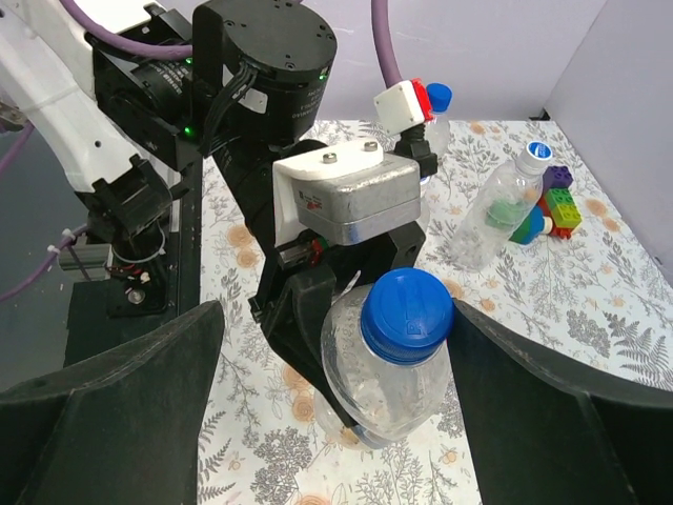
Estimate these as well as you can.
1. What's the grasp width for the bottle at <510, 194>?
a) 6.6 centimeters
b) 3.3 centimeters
a
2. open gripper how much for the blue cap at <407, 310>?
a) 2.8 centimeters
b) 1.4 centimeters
a
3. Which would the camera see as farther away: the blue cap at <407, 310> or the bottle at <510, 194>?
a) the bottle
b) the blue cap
a
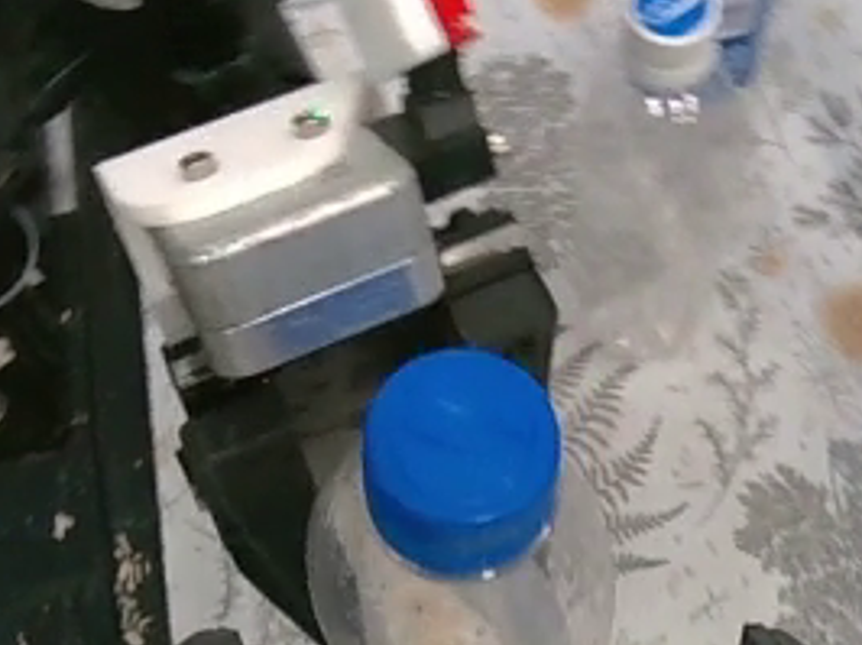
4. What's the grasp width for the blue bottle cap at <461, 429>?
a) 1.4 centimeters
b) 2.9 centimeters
b
